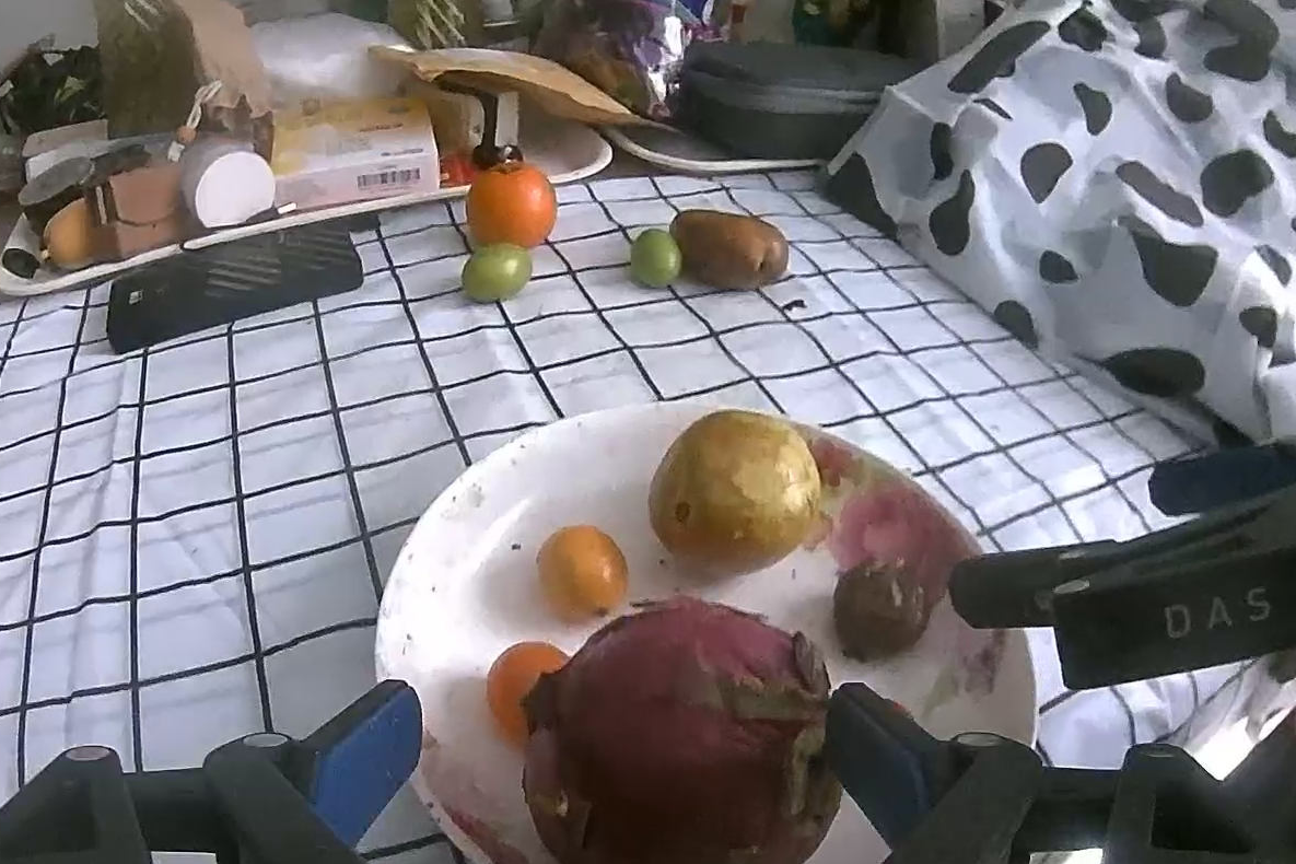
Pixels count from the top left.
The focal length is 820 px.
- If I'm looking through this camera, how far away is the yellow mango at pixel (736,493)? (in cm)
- 24.9 centimetres
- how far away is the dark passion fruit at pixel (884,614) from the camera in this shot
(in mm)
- 254 millimetres
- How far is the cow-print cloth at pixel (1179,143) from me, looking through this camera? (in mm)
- 465 millimetres
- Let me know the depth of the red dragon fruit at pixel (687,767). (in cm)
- 16.0 centimetres
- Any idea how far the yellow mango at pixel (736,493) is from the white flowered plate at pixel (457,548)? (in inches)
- 3.6 inches
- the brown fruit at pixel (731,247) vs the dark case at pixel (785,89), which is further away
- the dark case
